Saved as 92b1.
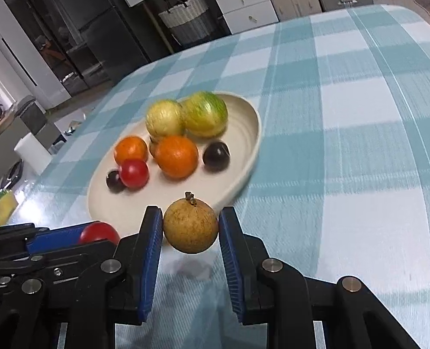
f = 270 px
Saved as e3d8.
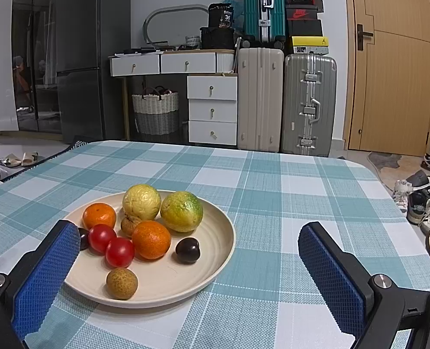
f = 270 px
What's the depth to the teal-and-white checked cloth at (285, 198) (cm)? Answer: approx. 40.9 cm
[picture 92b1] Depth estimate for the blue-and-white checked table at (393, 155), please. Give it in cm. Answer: approx. 17.9 cm
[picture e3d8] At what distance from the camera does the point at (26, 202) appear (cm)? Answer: approx. 35.4 cm
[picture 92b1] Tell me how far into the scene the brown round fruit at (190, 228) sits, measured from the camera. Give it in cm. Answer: approx. 12.0 cm
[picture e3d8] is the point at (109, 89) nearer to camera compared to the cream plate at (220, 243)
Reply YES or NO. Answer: NO
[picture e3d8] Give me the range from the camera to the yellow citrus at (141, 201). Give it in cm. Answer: approx. 30.9 cm
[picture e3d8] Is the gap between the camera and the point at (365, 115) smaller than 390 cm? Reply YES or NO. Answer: YES
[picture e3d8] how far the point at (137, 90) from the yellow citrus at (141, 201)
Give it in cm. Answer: approx. 235.3 cm
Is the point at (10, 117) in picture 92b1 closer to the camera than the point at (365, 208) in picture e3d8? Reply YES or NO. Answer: NO
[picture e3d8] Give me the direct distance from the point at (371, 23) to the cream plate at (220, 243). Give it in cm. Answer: approx. 305.2 cm
